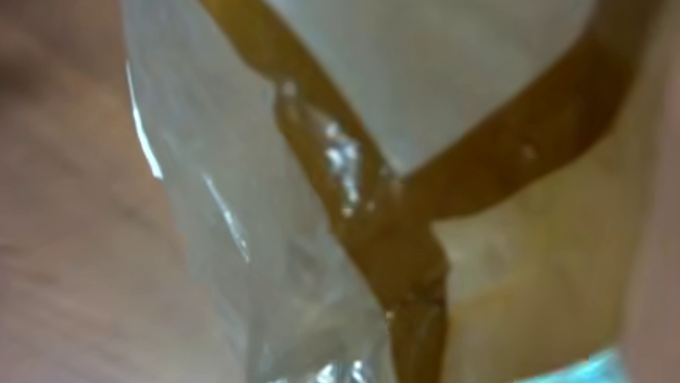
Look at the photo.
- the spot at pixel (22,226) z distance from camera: 47.1 cm
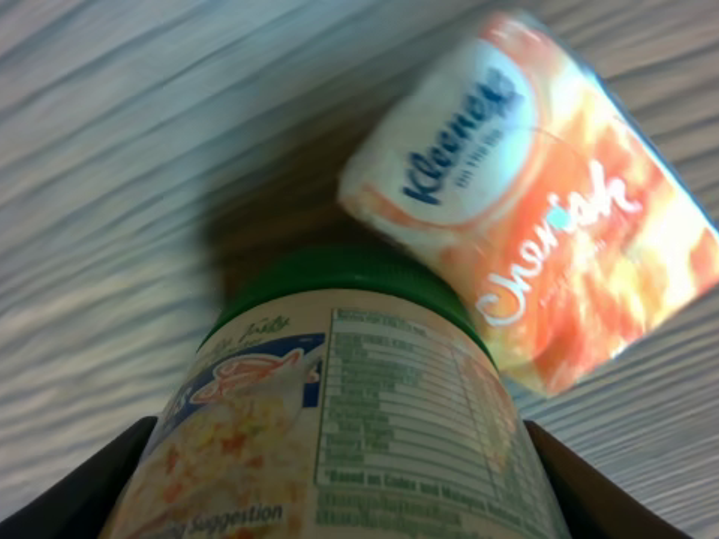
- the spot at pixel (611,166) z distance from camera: 10.6 cm
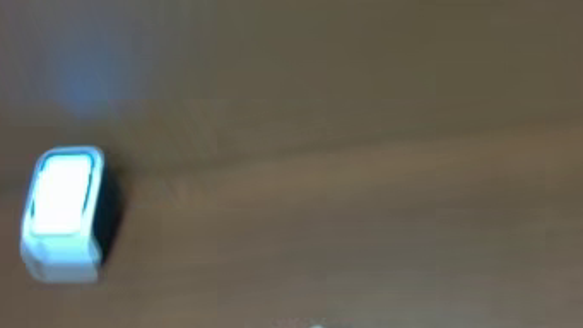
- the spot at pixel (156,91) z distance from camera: 68.0 cm
